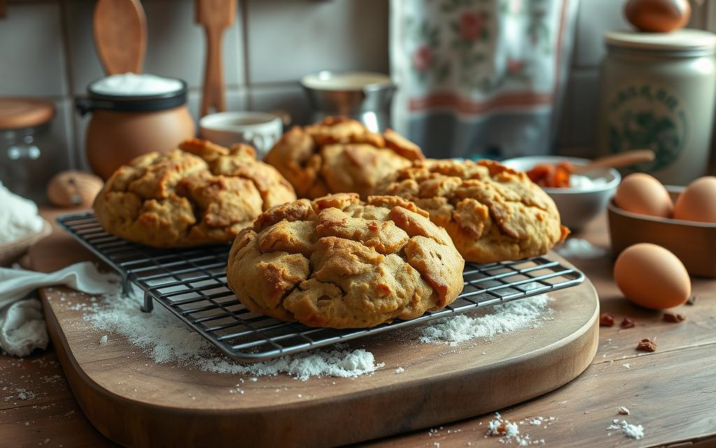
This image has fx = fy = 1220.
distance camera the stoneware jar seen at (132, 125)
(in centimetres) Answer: 110.0 centimetres.
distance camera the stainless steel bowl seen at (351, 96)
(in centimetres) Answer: 115.2 centimetres.
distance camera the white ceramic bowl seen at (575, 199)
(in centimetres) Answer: 106.9 centimetres.
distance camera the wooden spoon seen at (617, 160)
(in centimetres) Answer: 113.3 centimetres.
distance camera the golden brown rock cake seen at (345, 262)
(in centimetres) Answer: 81.0 centimetres.
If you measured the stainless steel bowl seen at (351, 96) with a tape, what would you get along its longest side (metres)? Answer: My estimate is 0.087 metres.
